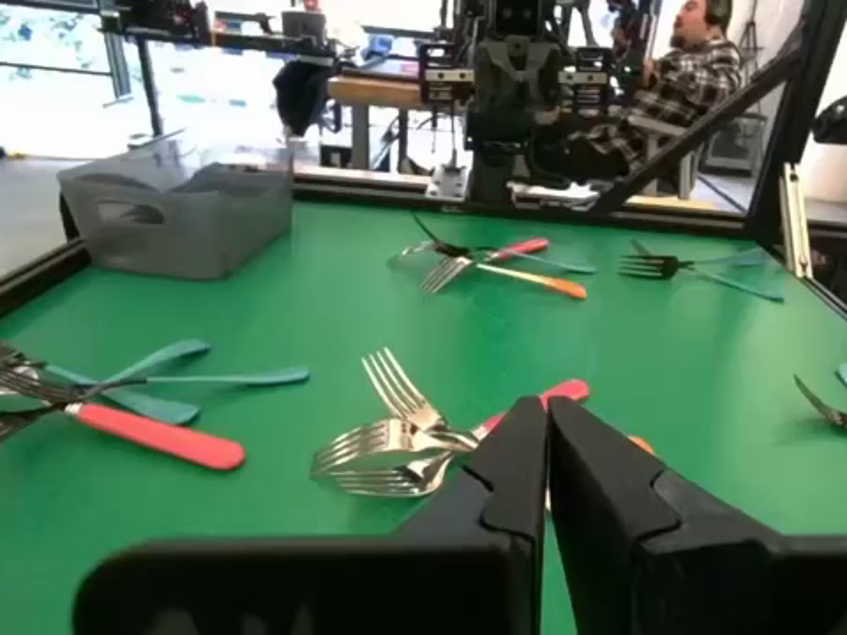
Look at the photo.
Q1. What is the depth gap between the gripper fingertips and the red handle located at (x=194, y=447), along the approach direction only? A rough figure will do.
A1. 17cm along the approach axis.

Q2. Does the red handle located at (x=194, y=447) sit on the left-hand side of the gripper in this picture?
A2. Yes

